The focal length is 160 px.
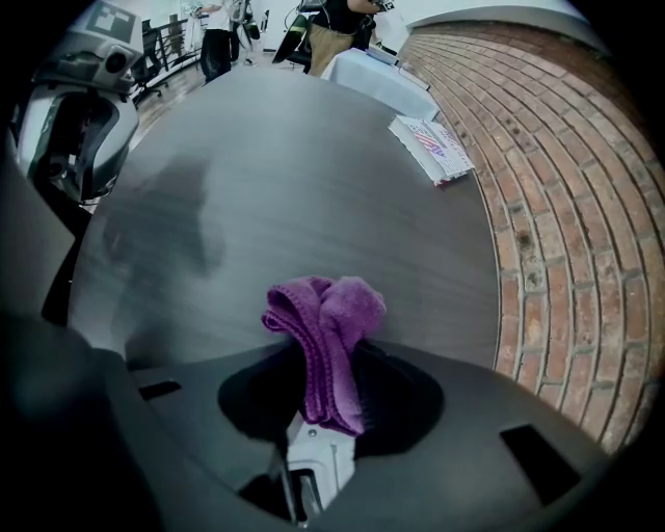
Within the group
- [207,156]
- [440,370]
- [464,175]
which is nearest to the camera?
[207,156]

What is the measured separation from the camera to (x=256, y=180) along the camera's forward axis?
0.536 feet

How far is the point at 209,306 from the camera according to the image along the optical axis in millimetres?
123

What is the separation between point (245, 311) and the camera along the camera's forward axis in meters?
0.132

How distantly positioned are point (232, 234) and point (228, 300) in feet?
0.217

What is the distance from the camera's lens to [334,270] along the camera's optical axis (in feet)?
0.543

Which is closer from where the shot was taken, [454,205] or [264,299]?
[264,299]

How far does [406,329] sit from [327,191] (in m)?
0.200

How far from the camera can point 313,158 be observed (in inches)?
7.62

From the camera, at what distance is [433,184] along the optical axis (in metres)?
0.268

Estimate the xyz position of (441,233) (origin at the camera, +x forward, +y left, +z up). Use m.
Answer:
(0.236, -0.192, 0.051)

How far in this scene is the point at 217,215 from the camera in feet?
0.467

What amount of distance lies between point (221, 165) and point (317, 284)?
0.190 metres

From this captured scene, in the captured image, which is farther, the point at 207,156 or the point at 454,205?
the point at 454,205

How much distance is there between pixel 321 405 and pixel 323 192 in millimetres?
205

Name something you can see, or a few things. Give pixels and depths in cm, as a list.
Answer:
- cloth [326,334]: 9.4 cm

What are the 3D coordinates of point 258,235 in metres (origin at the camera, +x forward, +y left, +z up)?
(0.151, 0.074, 0.028)

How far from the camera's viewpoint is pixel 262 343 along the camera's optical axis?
13.0 cm
